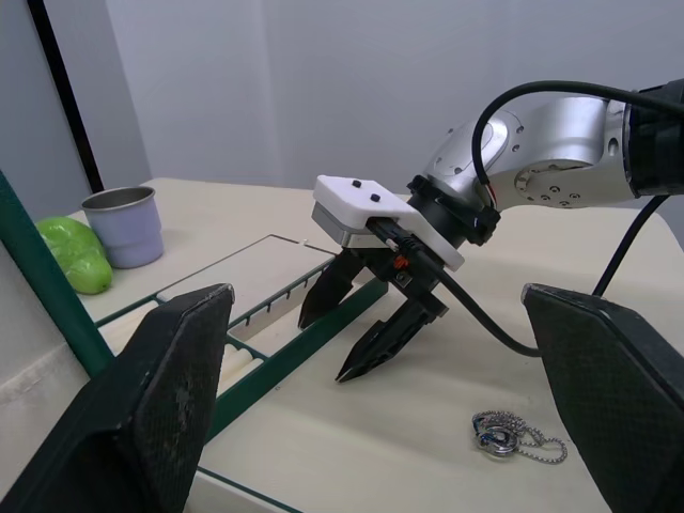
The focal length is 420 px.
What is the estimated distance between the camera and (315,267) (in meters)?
0.405

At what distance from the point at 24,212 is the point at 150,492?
0.425 ft

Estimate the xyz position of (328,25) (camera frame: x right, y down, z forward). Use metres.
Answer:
(-0.026, -0.491, 0.887)

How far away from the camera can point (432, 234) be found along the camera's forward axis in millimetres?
254

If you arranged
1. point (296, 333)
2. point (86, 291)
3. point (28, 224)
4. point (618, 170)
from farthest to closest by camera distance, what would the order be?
point (86, 291) → point (296, 333) → point (618, 170) → point (28, 224)

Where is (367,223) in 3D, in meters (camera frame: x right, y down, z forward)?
(0.014, -0.018, 0.232)

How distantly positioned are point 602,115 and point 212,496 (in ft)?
0.891

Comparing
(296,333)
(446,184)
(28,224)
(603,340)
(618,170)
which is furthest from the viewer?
(296,333)

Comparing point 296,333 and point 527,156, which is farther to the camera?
point 296,333

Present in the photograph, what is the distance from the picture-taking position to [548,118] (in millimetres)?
245

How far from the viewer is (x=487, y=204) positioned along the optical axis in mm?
278

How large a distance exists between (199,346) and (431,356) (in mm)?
246

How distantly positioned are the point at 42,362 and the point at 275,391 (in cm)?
16.0

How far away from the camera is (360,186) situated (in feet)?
0.821

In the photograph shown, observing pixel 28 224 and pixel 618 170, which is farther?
pixel 618 170

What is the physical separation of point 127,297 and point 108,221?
0.305 feet

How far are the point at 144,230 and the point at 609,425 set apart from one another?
0.494 metres

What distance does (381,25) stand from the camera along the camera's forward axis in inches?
33.42

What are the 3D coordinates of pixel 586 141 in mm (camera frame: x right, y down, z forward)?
(136, -64, 231)

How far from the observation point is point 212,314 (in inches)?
3.43

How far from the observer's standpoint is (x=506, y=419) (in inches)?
9.74

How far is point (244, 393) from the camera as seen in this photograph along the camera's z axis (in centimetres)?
27.3

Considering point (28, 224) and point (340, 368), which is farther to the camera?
point (340, 368)
